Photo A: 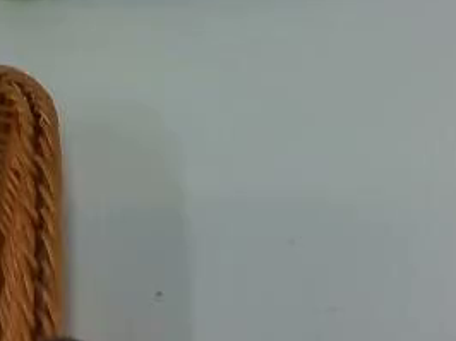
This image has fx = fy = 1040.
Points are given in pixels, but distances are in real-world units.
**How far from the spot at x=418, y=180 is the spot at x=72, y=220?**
0.159 m

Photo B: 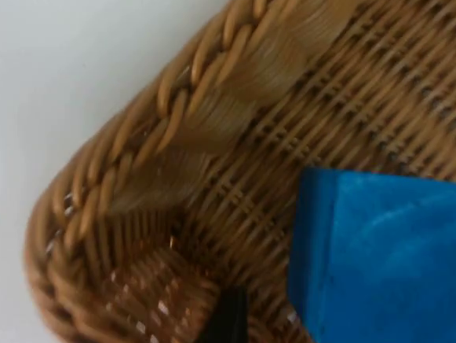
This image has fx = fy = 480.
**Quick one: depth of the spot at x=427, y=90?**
0.179 m

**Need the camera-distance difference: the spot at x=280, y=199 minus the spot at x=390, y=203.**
0.050 m

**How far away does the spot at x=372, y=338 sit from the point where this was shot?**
0.126 m

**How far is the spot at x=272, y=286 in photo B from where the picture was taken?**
0.176 m

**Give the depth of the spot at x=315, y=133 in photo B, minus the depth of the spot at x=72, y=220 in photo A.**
-0.297 m

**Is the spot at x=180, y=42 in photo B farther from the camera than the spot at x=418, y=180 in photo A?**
no

